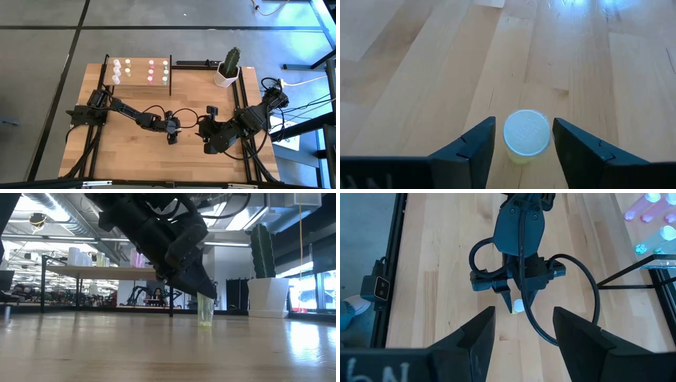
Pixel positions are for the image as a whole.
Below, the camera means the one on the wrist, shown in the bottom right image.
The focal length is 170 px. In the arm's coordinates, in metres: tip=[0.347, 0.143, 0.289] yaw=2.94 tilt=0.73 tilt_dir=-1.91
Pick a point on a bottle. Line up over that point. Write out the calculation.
Bottle: pixel (518, 306)
Going straight down, the gripper lands at: (495, 340)
Offset right in the picture ~ 0.044 m
Offset up in the picture ~ 0.066 m
Picture right, in the arm's axes = (cos(yaw), sin(yaw)) = (cos(2.94), sin(2.94)) = (-0.980, 0.200)
Picture up, in the arm's axes = (-sin(yaw), cos(yaw)) = (-0.200, -0.980)
Move = offset right * picture right + offset up * picture up = 0.044 * (-0.980, 0.200) + 0.066 * (-0.200, -0.980) = (-0.056, -0.056) m
New position = tip + move = (0.347, 0.143) + (-0.056, -0.056) = (0.291, 0.087) m
Length of the move = sqrt((-0.056)**2 + (-0.056)**2) = 0.079 m
Lined up before the move (within 0.02 m)? 0.079 >= 0.02, so no
